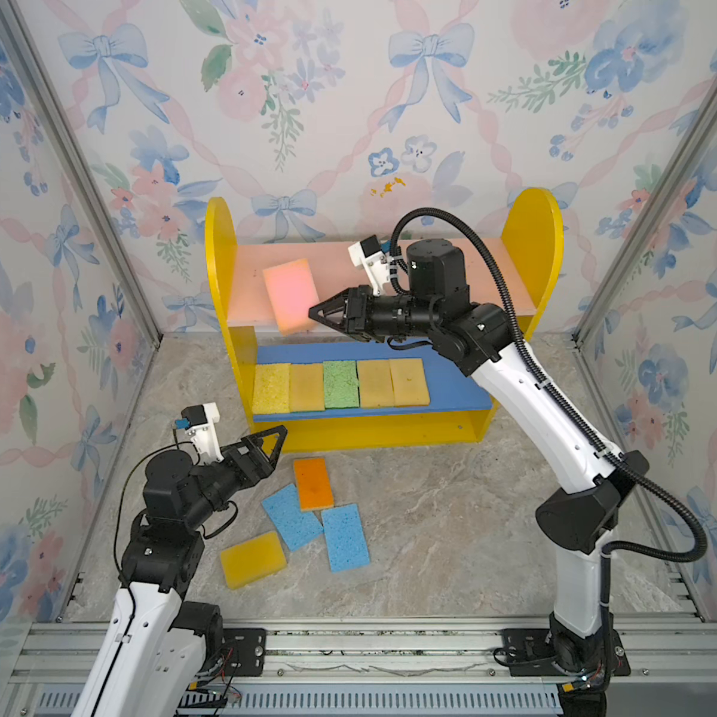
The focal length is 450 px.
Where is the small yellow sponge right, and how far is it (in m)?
(410, 383), 0.922 m
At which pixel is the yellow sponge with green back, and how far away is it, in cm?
(306, 379), 93.1 cm
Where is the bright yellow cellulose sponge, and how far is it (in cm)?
(271, 383), 92.4 cm
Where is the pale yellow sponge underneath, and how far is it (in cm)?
(377, 386), 91.7 cm
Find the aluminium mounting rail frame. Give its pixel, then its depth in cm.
(310, 668), 74.3 cm
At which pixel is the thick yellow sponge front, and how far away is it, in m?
(247, 561), 0.842 m
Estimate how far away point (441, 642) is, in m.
0.776
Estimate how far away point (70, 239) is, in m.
0.895
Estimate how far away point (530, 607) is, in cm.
80.8
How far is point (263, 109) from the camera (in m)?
0.836
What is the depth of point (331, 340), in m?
1.223
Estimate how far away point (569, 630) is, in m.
0.648
